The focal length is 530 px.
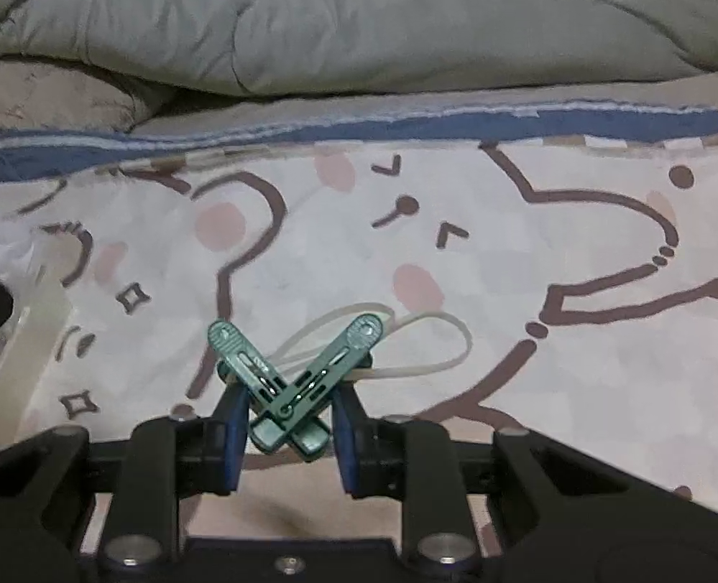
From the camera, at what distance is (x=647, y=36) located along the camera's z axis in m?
0.53

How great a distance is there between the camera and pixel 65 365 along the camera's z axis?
1.172 ft

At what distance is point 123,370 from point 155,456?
0.30 m

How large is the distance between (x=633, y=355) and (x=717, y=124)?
0.33m

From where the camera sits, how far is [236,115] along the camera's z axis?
0.62 m

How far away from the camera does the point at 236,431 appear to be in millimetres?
106

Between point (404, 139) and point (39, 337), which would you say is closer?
point (39, 337)

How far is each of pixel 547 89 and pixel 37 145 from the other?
0.61m

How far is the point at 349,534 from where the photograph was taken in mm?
250

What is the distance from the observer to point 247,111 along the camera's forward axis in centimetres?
62.6

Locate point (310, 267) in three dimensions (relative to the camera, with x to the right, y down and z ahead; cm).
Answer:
(-3.5, -1.7, 38.4)

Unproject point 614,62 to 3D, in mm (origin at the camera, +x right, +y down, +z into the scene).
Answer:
(309, -262, 540)

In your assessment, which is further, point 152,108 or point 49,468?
point 152,108

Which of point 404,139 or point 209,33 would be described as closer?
point 404,139

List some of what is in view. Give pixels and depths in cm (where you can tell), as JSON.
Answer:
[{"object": "box wall", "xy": [23, 368], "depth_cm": 33.2}, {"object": "pale cord", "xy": [412, 347]}]

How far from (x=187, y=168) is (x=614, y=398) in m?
0.40

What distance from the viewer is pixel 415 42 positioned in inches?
21.97

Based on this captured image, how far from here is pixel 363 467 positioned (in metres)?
0.10
